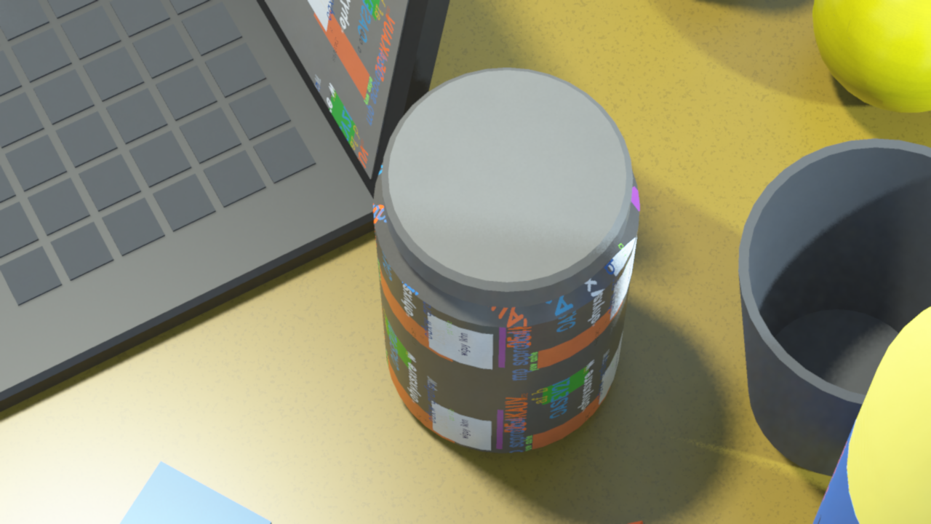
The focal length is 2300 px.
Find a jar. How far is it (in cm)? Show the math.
Pixel: (505, 257)
Endpoints: (378, 270), (634, 249)
Span in the image = sqrt((634 - 378)^2 + (270 - 249)^2) = 257 px
True span ≈ 7.6 cm
Distance from the camera = focal length * true span / span in the image = 2300 * 7.6 / 257 = 68.0 cm
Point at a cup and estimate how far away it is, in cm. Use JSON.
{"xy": [831, 287], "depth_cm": 76.0}
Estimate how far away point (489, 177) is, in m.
0.653
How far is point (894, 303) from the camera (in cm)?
75.9
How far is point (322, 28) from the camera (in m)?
0.762
